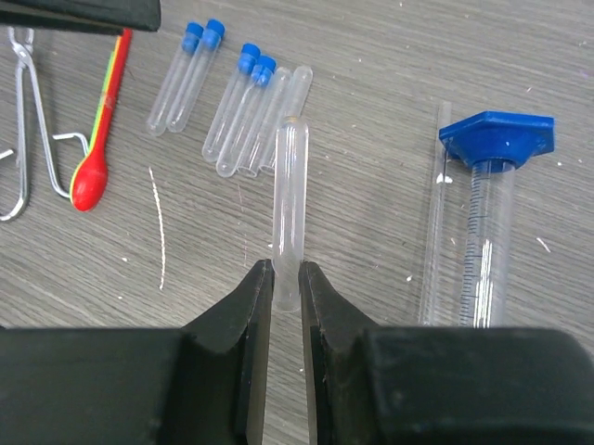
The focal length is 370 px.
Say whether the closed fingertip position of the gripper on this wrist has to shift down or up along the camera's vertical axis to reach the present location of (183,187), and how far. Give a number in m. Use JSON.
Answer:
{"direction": "up", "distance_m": 0.043}

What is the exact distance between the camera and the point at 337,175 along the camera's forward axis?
0.223m

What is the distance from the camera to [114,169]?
240 mm

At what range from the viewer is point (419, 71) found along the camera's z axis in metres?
0.235

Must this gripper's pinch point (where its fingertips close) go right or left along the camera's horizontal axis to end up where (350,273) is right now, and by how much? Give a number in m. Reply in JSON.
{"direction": "right", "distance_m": 0.035}

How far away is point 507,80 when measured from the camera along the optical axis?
22.8cm

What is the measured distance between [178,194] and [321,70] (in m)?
0.124

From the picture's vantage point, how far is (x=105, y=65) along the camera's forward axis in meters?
0.262

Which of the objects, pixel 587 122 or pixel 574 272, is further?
pixel 587 122

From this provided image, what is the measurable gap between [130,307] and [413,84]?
224 millimetres

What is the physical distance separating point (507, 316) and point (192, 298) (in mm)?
174

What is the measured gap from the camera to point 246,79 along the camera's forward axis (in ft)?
0.804

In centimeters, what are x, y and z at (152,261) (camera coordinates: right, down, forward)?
(-8.5, 2.1, 22.1)

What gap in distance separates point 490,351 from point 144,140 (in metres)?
0.250

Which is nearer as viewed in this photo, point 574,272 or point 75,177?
point 574,272

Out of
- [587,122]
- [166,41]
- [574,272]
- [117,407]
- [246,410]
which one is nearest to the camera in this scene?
[117,407]

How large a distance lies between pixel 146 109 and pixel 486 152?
0.700ft

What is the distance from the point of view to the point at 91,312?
217mm

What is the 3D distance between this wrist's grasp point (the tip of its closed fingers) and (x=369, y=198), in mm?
90

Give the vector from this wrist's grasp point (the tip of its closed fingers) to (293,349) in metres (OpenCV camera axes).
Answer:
(0.003, 0.049, 0.050)

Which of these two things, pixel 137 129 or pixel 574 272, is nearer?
pixel 574 272

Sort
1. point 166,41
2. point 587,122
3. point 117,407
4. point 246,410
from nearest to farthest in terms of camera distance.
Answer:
point 117,407
point 246,410
point 587,122
point 166,41

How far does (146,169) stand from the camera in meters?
0.237

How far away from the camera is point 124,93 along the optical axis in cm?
25.4

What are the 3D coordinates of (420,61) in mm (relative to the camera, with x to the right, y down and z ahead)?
(84, -108, 237)

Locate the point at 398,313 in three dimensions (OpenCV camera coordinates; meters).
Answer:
(0.058, 0.048, 0.199)

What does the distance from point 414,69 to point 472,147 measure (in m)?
0.083
